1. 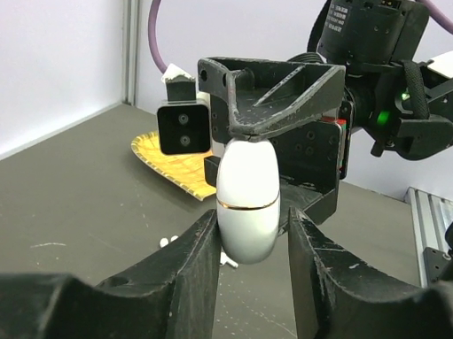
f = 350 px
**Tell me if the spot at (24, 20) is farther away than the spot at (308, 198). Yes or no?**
yes

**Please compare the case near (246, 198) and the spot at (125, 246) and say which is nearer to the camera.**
the case near (246, 198)

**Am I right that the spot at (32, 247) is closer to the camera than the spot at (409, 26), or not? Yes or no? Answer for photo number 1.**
no

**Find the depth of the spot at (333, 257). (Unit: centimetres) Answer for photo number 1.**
8.9 centimetres

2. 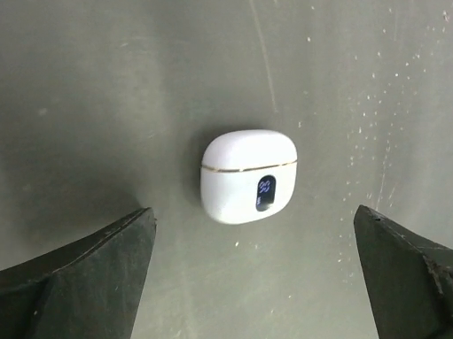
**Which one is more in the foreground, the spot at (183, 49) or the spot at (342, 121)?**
the spot at (183, 49)

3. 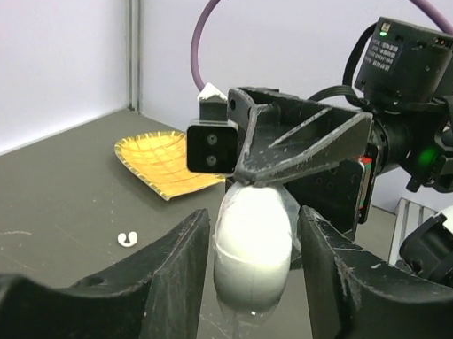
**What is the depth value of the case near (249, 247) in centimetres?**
10.5 centimetres

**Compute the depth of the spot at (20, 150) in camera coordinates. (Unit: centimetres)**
69.6 centimetres

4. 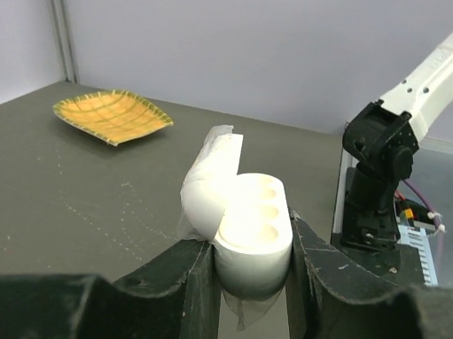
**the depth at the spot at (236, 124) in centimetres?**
74.1 centimetres

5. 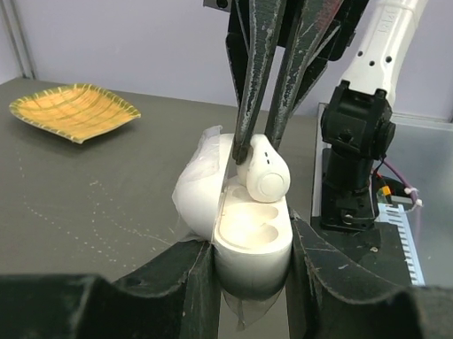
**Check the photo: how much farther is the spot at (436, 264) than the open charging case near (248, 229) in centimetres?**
28.7 centimetres

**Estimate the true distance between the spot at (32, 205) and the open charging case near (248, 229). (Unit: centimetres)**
45.0 centimetres

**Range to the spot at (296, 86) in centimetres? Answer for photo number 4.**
76.7 centimetres

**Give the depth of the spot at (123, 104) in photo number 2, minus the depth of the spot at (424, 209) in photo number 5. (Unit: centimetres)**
-33.5 centimetres

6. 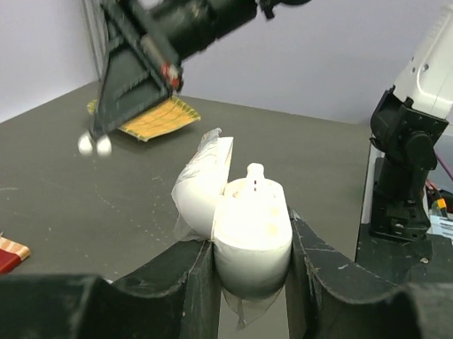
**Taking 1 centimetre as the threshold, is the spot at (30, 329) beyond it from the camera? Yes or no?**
yes

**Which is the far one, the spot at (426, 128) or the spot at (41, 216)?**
the spot at (41, 216)

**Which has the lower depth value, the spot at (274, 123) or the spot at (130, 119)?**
the spot at (130, 119)

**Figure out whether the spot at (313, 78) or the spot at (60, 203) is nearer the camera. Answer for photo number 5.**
the spot at (313, 78)

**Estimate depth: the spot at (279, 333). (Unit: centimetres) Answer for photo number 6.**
32.7 centimetres

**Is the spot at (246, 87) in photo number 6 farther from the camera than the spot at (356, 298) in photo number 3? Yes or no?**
yes

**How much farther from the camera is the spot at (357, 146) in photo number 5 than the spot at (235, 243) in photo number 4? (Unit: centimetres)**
31.9 centimetres

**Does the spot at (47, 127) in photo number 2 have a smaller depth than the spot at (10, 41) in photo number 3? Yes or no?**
yes

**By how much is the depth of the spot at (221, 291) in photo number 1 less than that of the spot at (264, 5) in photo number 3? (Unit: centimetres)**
25.7 centimetres

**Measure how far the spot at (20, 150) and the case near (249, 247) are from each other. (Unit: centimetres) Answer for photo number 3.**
72.0 centimetres

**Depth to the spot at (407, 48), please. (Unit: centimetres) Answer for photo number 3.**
21.9 centimetres

